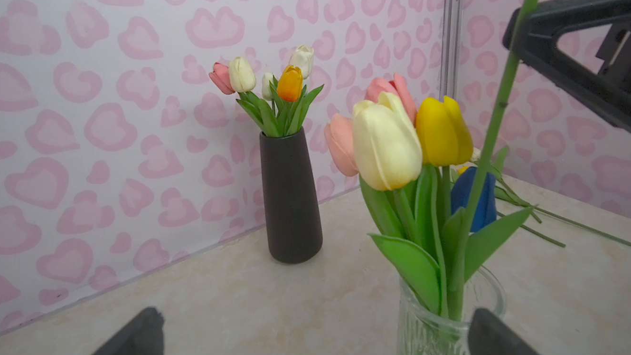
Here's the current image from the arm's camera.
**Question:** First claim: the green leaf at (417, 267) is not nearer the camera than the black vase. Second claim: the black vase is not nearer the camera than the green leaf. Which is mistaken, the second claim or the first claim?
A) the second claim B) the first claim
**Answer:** B) the first claim

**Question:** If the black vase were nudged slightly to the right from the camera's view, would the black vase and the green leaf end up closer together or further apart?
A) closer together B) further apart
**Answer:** A) closer together

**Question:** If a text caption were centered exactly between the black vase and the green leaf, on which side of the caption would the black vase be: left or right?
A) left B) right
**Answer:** A) left

